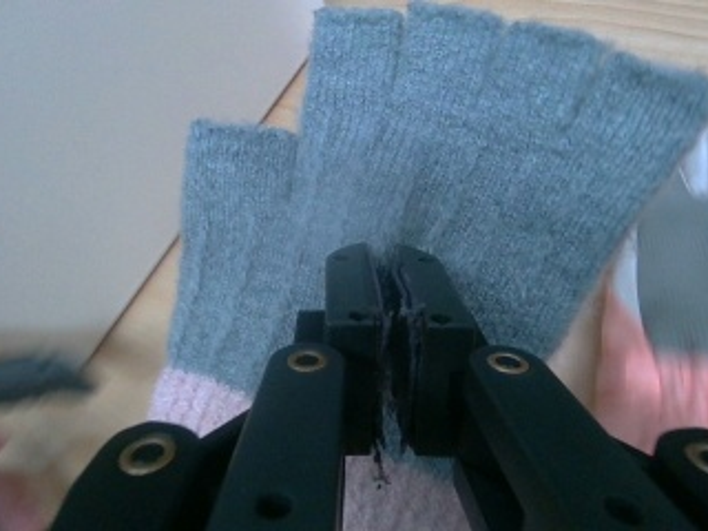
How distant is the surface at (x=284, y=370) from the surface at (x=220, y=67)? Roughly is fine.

235 mm

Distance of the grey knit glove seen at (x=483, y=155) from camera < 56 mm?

no

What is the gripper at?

The gripper's tips are at a blue-grey knitted fingerless glove with a pink cuff.

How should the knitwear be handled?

Grip it gently and avoid snagging or stretching the knit.

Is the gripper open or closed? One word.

Closed

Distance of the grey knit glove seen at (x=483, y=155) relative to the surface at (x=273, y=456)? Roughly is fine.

80 mm

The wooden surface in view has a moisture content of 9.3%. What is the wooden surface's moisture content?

9.3%

